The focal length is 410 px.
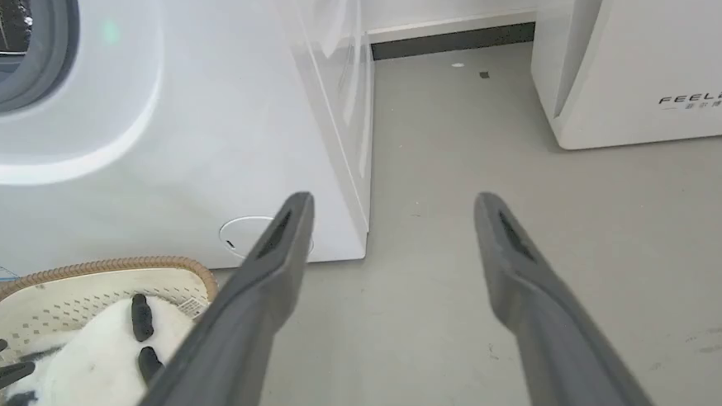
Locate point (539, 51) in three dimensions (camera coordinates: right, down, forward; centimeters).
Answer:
(28.9, -24.6, 62.8)

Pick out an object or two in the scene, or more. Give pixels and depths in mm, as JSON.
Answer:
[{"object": "washing machine", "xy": [230, 93], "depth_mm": 338}, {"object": "white FEELBIRD appliance", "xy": [685, 11], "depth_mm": 406}, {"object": "toy", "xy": [90, 375], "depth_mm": 414}]

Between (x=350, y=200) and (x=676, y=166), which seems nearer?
(x=350, y=200)

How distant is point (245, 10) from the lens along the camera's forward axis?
0.916 ft

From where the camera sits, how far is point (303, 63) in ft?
1.105

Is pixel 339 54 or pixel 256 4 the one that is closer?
pixel 256 4

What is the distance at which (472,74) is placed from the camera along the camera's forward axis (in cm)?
80.2

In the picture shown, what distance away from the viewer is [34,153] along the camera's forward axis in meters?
0.437

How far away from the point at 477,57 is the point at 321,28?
525 millimetres

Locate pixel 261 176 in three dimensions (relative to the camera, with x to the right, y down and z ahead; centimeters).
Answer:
(-10.1, -2.8, 42.0)

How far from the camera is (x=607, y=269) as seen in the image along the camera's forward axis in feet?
1.649

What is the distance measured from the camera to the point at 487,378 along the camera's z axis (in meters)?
0.457

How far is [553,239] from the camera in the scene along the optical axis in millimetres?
542

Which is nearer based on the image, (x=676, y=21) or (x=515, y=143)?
(x=676, y=21)

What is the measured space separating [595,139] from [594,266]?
20.2 centimetres

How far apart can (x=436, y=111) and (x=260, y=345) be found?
28.42 inches

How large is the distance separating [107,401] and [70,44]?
0.332m

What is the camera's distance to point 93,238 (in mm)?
529
